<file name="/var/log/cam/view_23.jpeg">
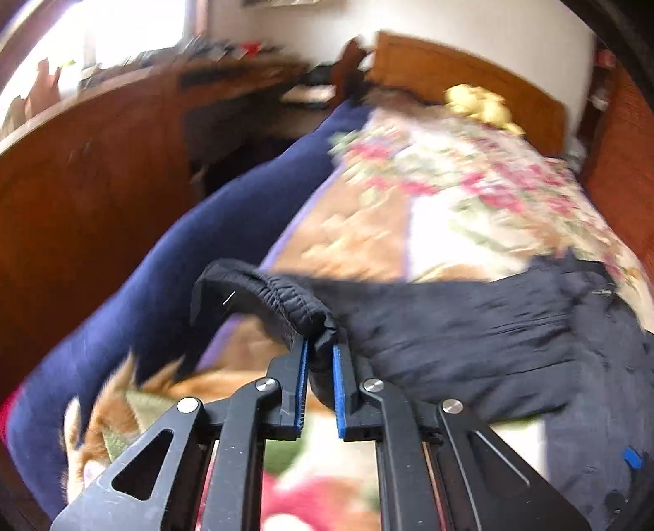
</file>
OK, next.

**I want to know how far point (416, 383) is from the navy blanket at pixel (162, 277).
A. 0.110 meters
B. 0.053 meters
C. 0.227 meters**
C

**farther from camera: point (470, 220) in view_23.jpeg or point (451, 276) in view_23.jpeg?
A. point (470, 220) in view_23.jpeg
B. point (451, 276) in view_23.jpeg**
A

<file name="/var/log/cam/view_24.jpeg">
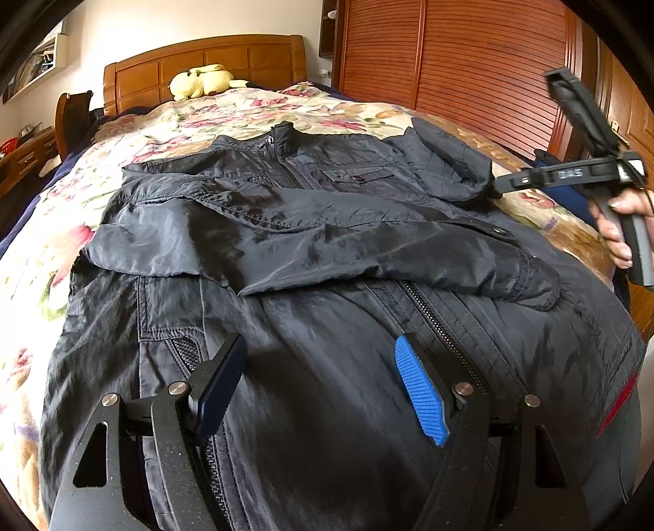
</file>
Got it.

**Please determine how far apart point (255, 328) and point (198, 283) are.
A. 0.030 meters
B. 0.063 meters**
B

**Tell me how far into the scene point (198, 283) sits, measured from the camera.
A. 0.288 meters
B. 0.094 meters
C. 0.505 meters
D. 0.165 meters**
D

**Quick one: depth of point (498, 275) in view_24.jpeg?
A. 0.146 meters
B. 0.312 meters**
A

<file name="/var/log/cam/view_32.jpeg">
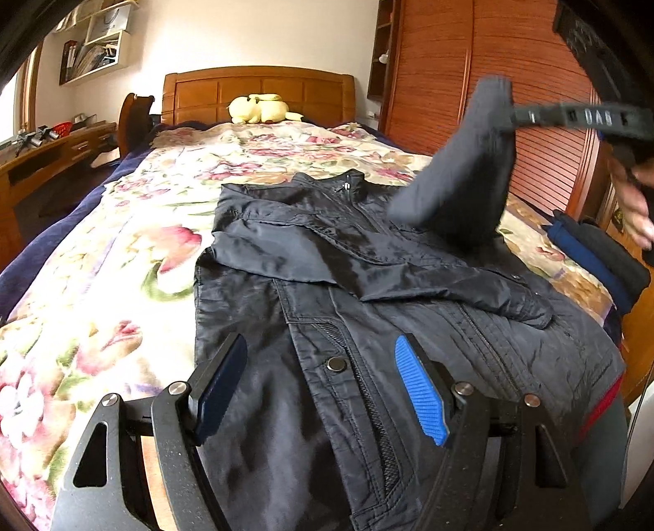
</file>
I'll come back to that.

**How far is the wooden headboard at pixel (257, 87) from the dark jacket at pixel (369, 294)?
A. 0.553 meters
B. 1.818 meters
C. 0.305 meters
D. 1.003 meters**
B

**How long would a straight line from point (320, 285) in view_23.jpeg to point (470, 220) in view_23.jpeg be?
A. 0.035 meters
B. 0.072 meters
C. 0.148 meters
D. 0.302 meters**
D

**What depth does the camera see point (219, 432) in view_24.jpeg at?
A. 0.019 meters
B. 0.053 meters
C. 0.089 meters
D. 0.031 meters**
C

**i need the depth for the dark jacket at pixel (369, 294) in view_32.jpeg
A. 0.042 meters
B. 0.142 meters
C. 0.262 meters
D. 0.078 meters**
C

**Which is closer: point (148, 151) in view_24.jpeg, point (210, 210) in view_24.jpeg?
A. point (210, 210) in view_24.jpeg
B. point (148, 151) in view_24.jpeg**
A

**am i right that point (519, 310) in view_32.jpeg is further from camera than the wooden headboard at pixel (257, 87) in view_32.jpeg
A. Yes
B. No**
B

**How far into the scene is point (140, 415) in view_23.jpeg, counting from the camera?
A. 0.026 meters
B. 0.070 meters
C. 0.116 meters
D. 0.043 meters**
C

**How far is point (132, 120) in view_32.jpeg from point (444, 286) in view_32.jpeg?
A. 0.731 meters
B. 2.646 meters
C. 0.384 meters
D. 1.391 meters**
D

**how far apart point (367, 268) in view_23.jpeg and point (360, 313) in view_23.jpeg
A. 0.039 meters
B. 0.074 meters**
B

